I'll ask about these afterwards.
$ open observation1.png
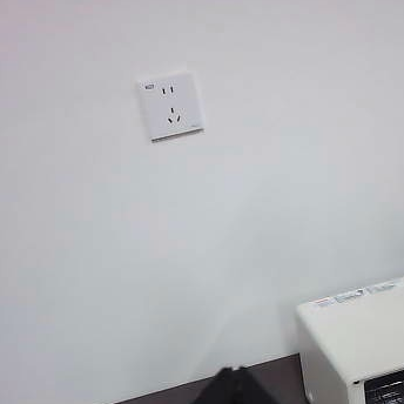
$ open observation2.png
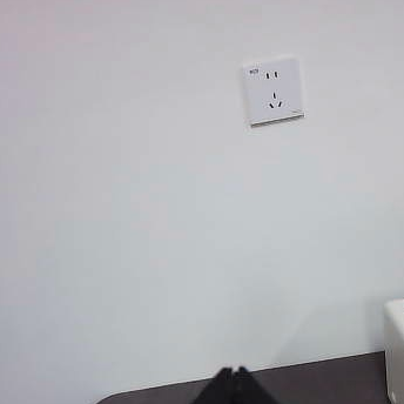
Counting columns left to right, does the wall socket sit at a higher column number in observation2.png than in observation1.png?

yes

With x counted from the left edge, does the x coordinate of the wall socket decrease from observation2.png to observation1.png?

yes

